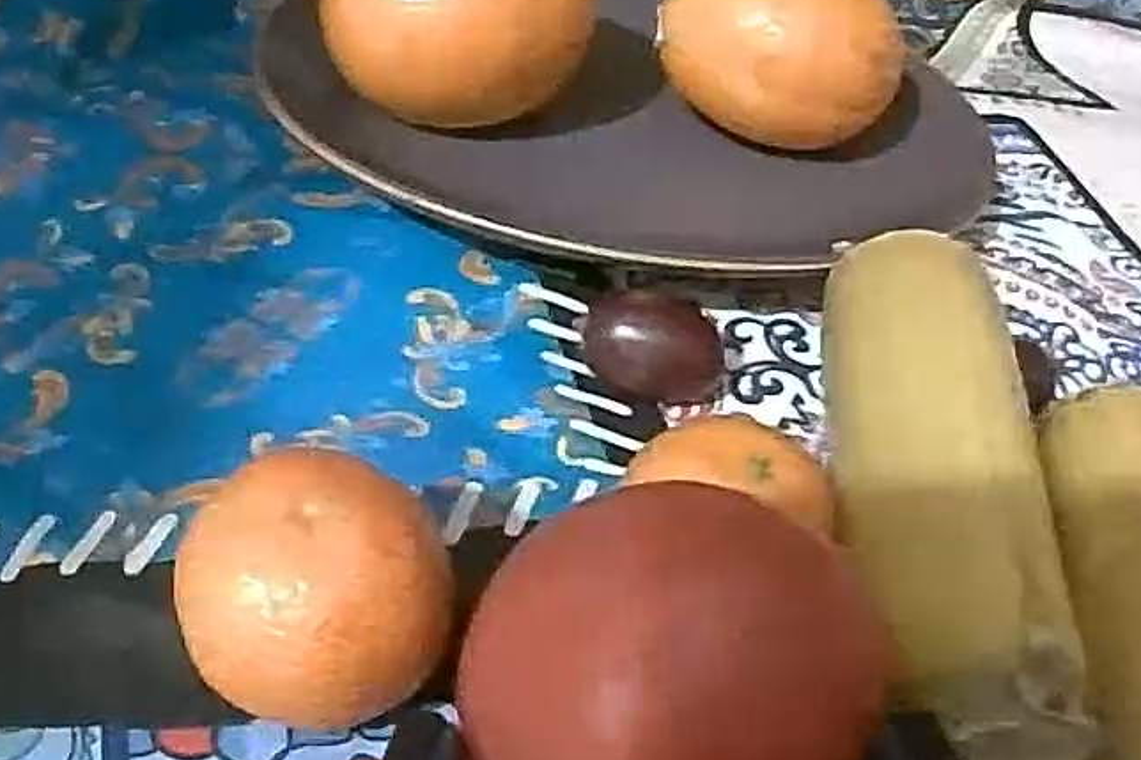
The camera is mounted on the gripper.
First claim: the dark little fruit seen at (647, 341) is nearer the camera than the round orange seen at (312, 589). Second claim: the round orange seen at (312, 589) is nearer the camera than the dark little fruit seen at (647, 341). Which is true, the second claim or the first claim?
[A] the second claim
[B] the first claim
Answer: [A] the second claim
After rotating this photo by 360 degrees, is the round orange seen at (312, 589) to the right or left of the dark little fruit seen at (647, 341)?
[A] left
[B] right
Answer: [A] left
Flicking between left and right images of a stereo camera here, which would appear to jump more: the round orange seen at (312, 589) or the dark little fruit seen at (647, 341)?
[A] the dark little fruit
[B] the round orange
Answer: [B] the round orange
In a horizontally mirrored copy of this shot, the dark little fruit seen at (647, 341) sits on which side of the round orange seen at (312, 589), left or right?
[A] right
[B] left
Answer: [B] left
